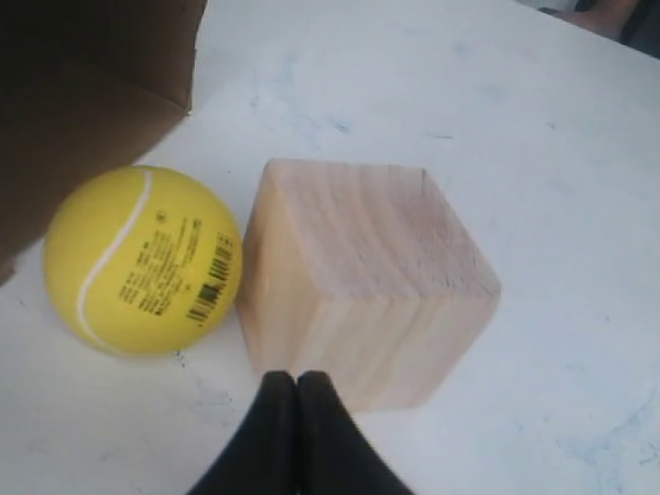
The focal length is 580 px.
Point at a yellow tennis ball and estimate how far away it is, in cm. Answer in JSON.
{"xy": [141, 248], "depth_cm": 16.1}
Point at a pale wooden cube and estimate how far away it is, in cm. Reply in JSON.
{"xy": [368, 287], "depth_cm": 15.5}
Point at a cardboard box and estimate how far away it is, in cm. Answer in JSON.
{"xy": [46, 94], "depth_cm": 28.4}
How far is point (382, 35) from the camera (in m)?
0.474
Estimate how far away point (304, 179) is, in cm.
18.5
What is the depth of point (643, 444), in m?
0.218
